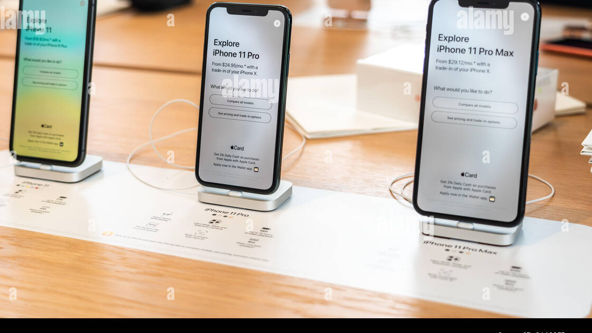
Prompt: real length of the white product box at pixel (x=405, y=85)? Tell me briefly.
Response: I'd say 6.9 inches.

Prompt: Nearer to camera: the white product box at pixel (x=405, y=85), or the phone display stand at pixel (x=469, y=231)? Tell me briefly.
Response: The phone display stand is closer.

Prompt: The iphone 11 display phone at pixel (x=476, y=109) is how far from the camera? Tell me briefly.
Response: The camera is 26.2 inches from the iphone 11 display phone at pixel (x=476, y=109).

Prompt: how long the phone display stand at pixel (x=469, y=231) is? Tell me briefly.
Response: around 2.5 inches

